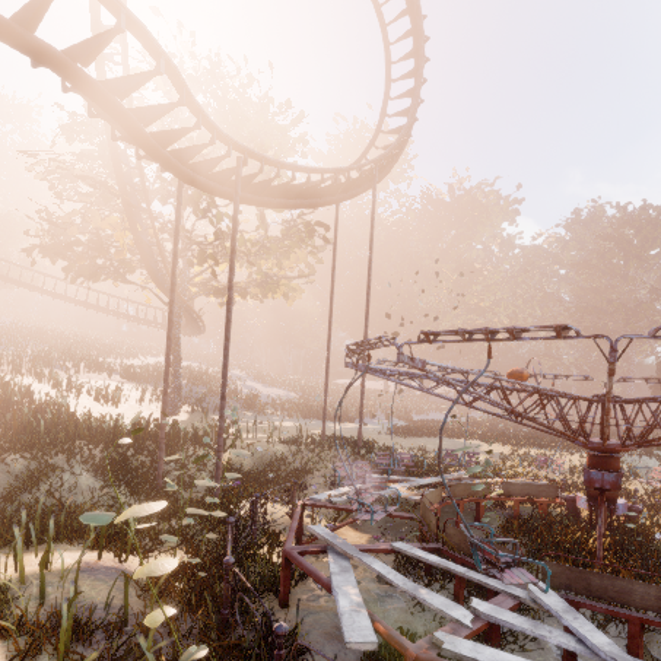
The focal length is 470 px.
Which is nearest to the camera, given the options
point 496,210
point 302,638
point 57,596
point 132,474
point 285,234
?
point 302,638

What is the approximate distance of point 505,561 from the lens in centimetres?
534

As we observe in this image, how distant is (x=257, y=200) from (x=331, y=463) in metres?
9.53

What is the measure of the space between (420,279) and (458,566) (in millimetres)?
60719

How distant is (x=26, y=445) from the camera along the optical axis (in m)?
13.3

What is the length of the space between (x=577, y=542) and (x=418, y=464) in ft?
27.1

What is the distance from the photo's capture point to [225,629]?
5.63 m

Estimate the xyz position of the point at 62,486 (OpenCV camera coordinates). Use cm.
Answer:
(-708, 415, 1189)

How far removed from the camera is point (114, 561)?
8362 mm

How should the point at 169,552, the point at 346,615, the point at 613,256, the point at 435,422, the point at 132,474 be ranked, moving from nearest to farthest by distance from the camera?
the point at 346,615, the point at 169,552, the point at 132,474, the point at 435,422, the point at 613,256

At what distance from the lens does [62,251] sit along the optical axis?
25.1 m

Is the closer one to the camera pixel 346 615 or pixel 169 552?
pixel 346 615

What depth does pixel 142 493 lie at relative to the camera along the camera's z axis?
40.7 ft

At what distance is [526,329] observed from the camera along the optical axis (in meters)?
5.14

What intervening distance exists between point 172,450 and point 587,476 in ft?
39.8

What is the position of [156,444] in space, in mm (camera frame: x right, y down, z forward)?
(-5634, 3736, 14770)

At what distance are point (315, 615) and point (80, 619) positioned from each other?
3257 millimetres

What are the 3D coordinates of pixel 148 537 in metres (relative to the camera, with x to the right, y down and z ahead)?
(-3.97, 4.53, 9.71)

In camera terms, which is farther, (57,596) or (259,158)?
(259,158)

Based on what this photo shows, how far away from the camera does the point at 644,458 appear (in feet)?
74.4

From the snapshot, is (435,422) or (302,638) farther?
(435,422)

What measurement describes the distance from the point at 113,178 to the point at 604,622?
25798 mm

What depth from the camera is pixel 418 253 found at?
240ft
